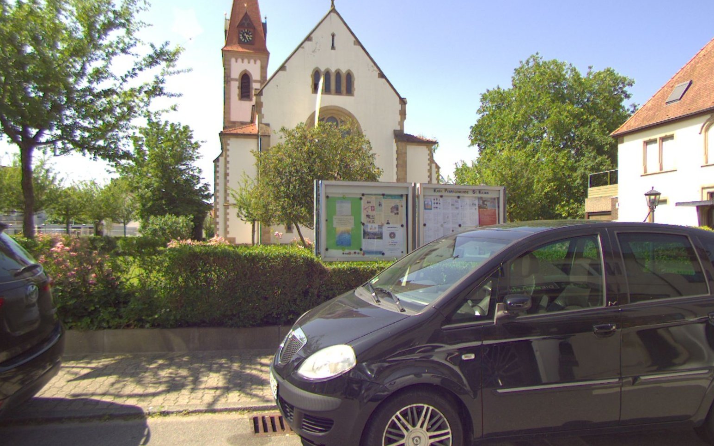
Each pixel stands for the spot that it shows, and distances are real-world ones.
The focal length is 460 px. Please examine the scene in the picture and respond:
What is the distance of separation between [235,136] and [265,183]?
21.1 m

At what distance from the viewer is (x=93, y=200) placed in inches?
1120

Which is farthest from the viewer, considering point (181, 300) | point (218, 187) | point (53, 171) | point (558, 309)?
point (218, 187)

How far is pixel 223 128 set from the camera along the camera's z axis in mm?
34951

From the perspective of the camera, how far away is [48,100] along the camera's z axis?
5.69 meters

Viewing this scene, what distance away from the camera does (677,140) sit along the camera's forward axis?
2610cm

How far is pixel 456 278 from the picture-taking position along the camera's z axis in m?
2.93

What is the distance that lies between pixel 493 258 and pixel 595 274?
80cm

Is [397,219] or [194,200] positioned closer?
[397,219]

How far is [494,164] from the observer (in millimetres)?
17135

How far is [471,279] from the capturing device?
2.93 metres

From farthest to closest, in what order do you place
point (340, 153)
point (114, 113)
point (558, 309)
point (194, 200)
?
point (194, 200)
point (340, 153)
point (114, 113)
point (558, 309)

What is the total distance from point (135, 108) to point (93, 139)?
0.78 m

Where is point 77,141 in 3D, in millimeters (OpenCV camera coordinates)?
(-4148, -1173, 6523)

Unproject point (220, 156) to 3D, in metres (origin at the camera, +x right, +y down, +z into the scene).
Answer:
(-10.68, -4.99, 34.95)

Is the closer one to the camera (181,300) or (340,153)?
(181,300)

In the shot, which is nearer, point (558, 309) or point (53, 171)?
point (558, 309)

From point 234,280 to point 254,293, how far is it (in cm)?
34

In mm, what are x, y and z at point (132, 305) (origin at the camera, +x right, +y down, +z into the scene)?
(-2675, 948, 5248)

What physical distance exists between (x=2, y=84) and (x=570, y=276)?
660 centimetres

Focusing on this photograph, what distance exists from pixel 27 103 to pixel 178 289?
9.87 feet

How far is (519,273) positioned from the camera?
4182 mm

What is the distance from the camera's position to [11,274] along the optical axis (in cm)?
302
